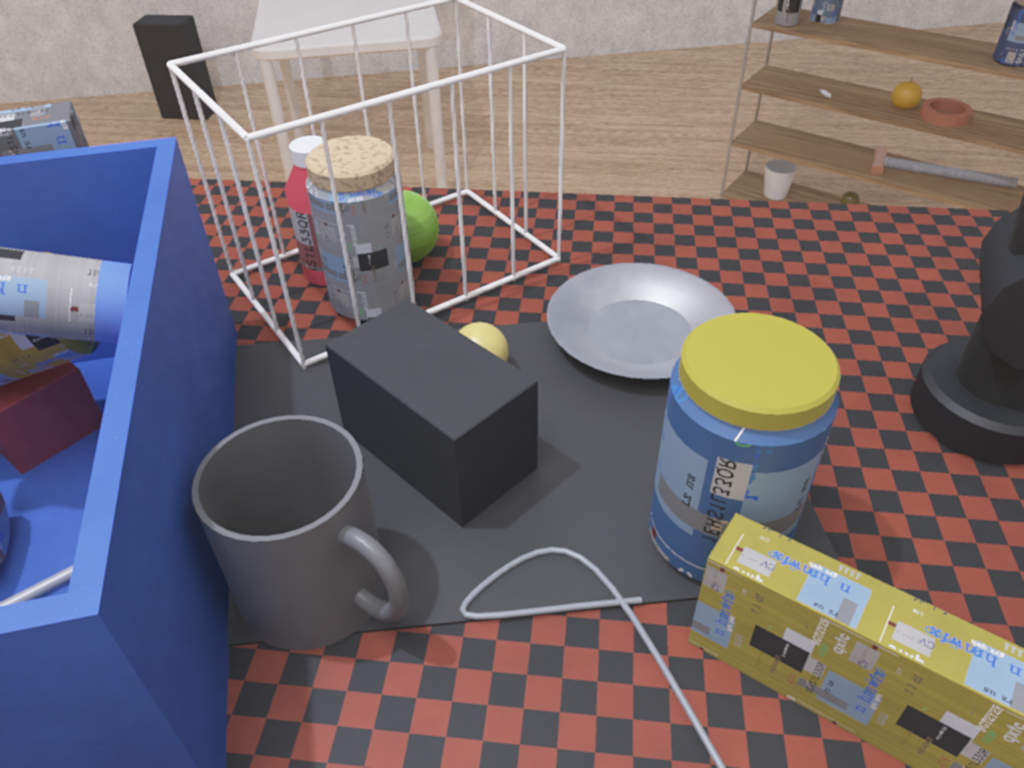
measured distance the box seen at column 436, row 408 to the plate seen at column 632, row 316 (cm) = 25
viewer distance to the jar seen at column 360, row 223 (cm) = 60
closer to viewer the spot at column 37, row 83 vs the plate seen at column 632, row 316 = plate seen at column 632, row 316
